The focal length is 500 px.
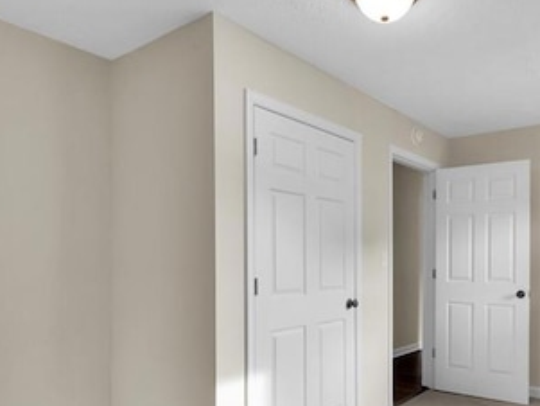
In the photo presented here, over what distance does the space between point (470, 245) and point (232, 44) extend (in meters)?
2.67

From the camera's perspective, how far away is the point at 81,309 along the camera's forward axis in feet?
10.0

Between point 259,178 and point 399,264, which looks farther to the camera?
point 399,264

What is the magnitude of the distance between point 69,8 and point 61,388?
6.49ft

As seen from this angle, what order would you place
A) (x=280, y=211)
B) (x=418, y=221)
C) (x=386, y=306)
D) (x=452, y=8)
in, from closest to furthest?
1. (x=452, y=8)
2. (x=280, y=211)
3. (x=386, y=306)
4. (x=418, y=221)

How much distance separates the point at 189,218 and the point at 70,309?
0.94 m

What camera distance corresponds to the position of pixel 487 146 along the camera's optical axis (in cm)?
446

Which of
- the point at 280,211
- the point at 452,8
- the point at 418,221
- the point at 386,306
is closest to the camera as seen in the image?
the point at 452,8

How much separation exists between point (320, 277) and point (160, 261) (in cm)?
95

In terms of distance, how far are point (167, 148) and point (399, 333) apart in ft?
14.3

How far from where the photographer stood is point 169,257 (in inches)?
110

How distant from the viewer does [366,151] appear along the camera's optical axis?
11.9 feet

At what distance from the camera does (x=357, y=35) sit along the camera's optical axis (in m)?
2.78

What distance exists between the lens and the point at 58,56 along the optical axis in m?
3.16

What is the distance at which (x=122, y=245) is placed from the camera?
3.13 m

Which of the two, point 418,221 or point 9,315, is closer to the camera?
point 9,315

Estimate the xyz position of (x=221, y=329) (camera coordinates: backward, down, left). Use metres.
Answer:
(-2.50, 0.63, 0.23)

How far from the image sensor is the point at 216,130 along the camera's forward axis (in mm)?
2609

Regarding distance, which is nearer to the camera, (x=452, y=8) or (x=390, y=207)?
(x=452, y=8)

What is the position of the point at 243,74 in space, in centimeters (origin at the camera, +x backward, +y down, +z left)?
(-277, -65, 11)

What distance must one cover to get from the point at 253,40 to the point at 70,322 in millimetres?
1863

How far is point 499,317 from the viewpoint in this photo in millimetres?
3941

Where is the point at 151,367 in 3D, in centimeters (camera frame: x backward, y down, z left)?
(-284, 92, 63)
